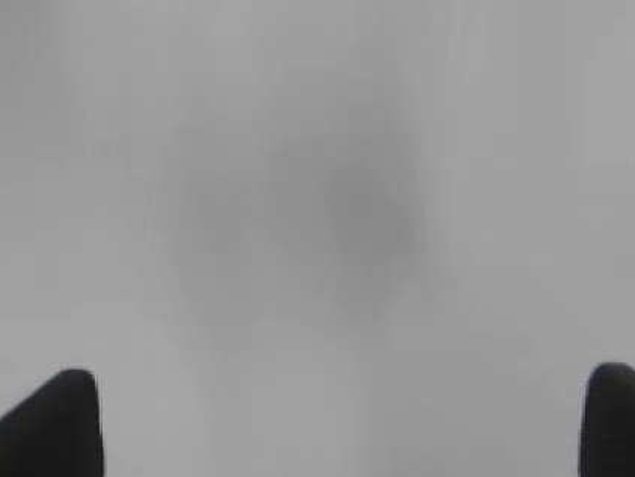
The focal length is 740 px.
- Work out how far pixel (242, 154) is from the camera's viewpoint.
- I'd say 8.1 inches.
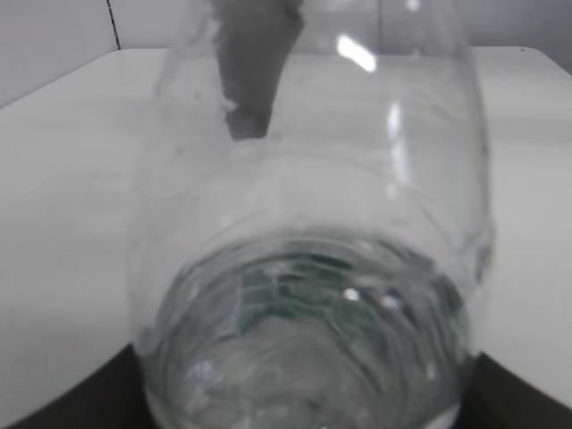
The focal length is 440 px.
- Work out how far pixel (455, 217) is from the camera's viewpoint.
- I'd say 10.0 inches.
